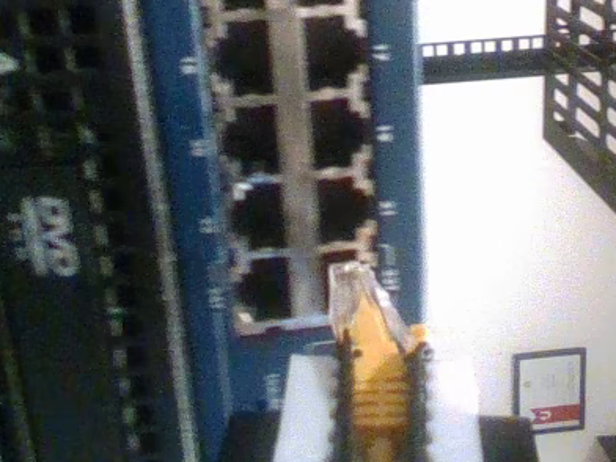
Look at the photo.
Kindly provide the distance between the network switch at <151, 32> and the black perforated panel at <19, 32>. Estimated: 2.0cm.
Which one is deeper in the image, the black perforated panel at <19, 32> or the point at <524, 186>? The point at <524, 186>.
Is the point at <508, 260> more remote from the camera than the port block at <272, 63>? yes
